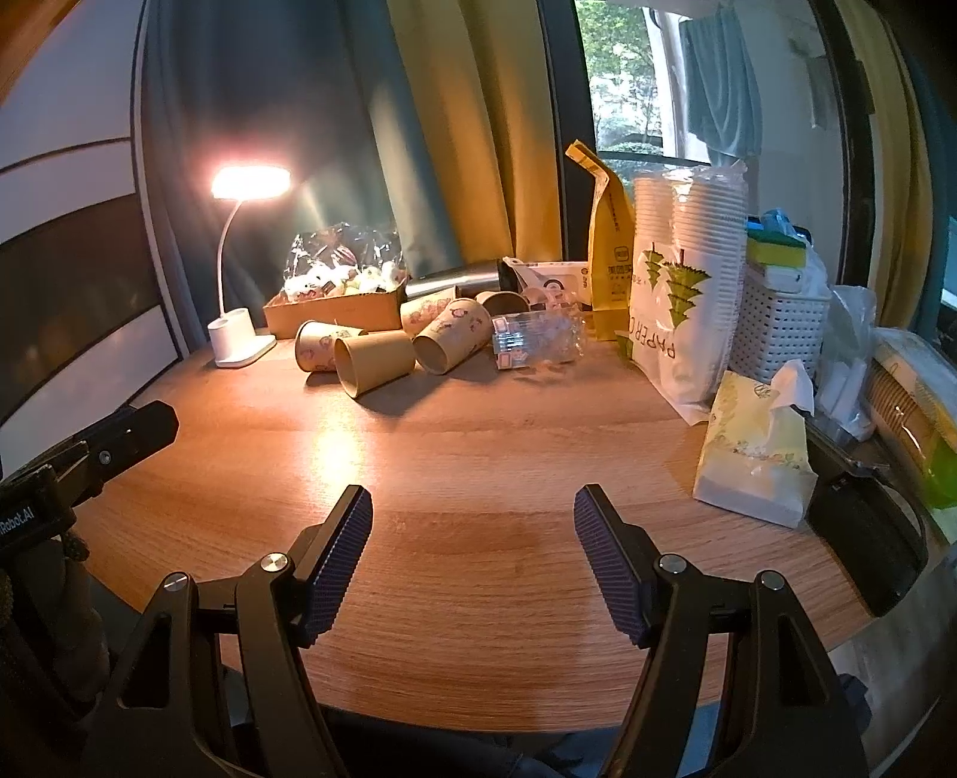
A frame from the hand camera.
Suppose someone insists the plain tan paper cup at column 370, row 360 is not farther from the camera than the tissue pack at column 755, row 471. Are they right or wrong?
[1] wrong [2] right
[1] wrong
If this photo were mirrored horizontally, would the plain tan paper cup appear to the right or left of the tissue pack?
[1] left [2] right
[2] right
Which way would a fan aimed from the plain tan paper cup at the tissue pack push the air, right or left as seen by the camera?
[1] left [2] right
[2] right
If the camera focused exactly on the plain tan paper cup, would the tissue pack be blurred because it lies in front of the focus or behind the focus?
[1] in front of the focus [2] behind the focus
[1] in front of the focus
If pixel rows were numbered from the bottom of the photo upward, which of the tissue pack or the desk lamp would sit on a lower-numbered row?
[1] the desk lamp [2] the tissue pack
[2] the tissue pack
